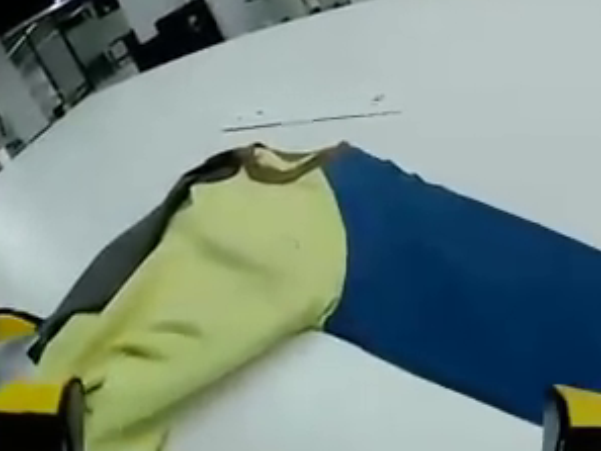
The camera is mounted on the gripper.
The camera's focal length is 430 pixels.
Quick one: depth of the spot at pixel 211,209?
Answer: approx. 16.9 in
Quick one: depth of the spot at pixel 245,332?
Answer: approx. 11.0 in
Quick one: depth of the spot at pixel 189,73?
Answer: approx. 44.6 in
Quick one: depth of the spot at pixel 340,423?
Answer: approx. 8.5 in
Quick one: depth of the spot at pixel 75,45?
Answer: approx. 188.2 in
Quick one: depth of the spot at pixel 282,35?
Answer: approx. 40.5 in
